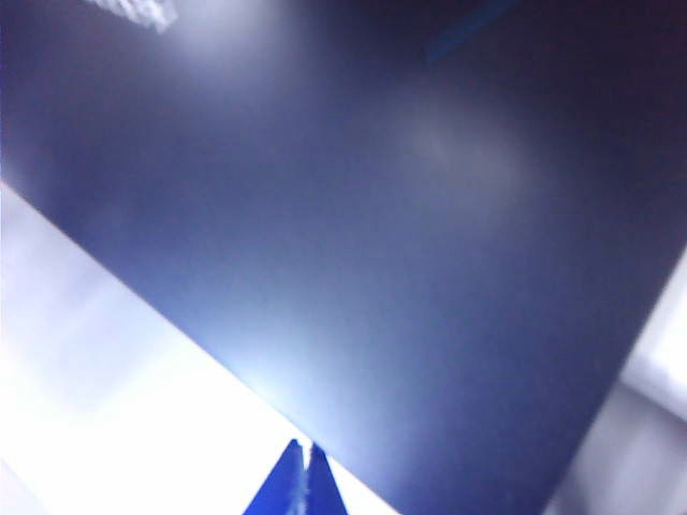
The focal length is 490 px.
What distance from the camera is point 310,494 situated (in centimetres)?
7.9

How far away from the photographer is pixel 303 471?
84mm
